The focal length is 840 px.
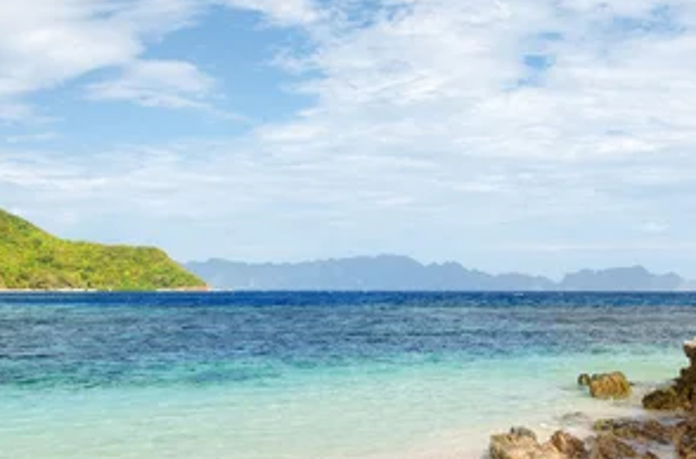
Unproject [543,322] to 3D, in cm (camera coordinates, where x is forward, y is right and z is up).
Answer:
(6847, 1564, -740)

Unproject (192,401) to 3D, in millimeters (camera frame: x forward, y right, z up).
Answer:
(25145, -4571, -5007)

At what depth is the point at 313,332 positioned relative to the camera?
196ft

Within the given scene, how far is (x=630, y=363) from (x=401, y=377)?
1247cm

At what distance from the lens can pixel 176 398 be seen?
25642 mm

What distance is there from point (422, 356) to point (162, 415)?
19948 mm

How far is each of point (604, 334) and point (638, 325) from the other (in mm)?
13239

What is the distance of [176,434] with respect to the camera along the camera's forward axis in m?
19.7

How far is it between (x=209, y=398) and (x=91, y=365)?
12.1 meters

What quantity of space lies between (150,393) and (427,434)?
34.3ft

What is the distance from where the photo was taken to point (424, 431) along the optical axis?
20.3 meters

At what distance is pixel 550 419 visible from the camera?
883 inches

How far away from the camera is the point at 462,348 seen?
145 ft

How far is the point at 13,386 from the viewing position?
93.2ft

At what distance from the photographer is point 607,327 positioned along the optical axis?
63.4 m

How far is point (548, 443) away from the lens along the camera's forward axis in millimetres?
17662

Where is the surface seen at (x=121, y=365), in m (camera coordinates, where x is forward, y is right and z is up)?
(35.81, -9.52, -5.67)
